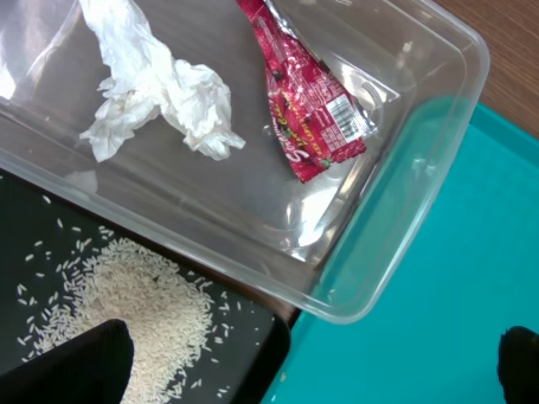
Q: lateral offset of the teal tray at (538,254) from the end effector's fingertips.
20cm to the right

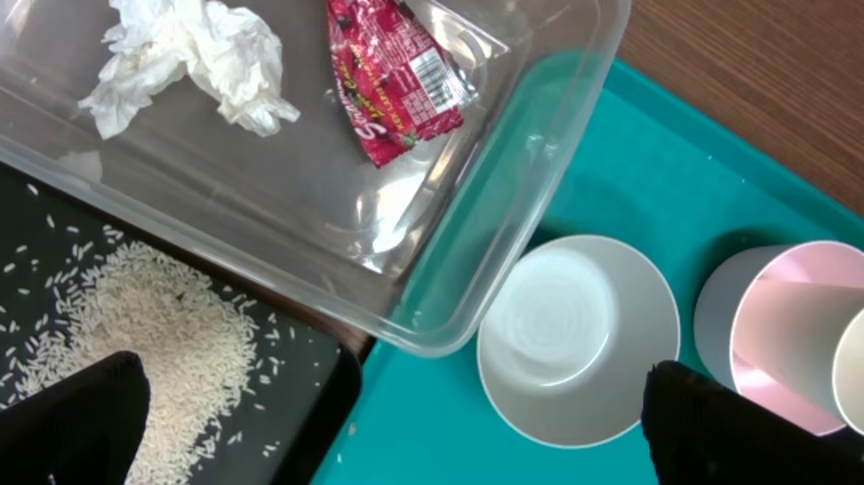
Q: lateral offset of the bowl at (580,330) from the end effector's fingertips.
12cm to the right

